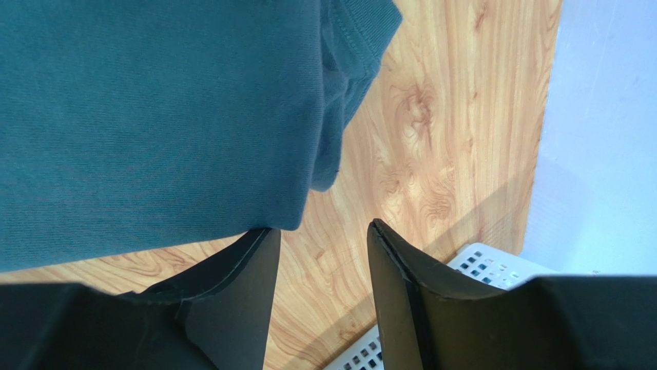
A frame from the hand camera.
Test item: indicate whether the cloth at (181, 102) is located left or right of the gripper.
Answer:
Left
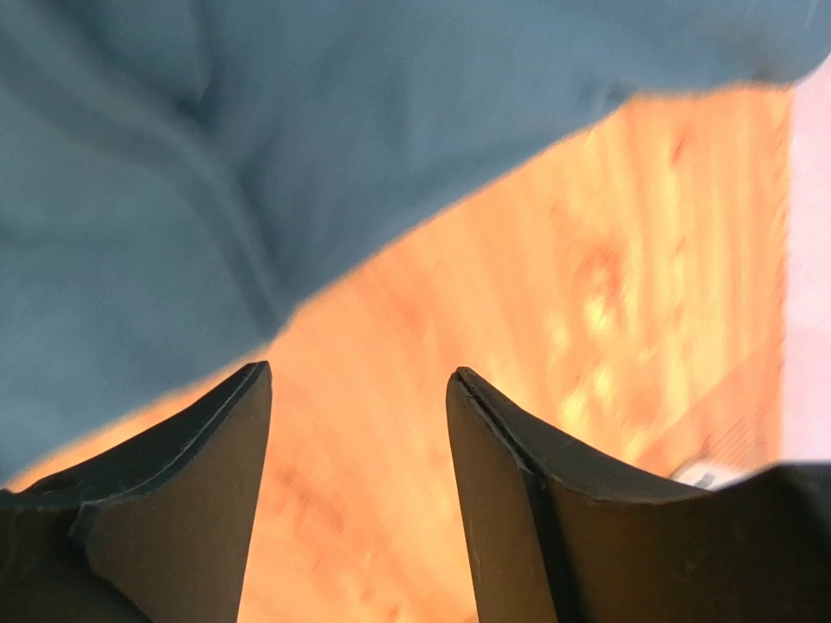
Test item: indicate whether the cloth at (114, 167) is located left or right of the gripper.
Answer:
Left
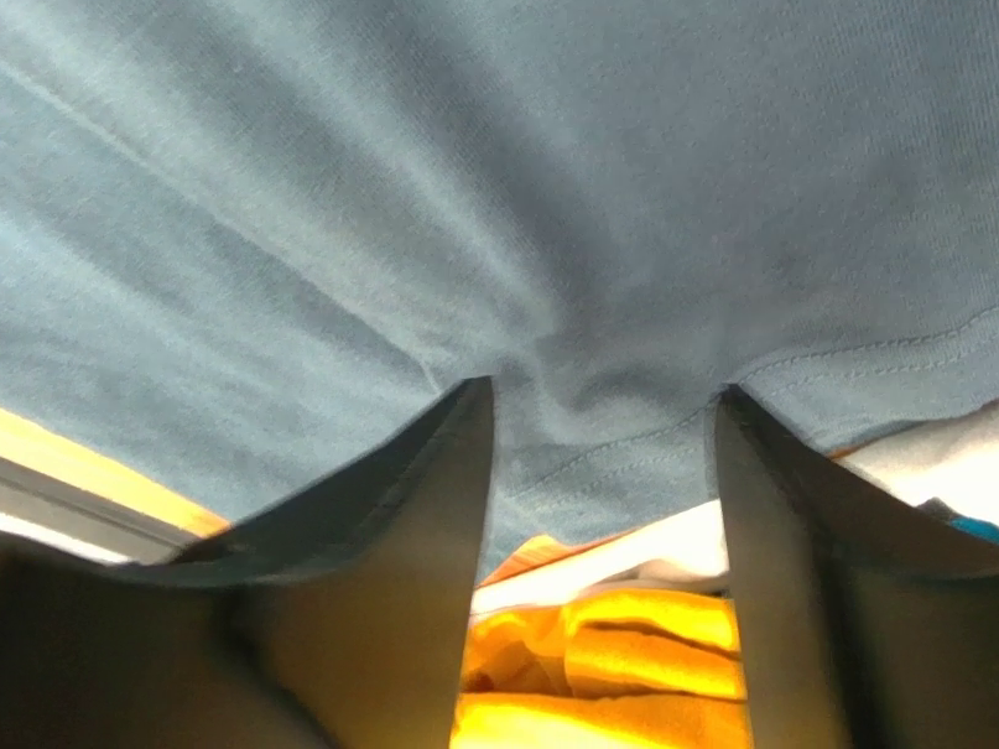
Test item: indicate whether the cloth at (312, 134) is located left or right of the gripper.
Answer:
Left
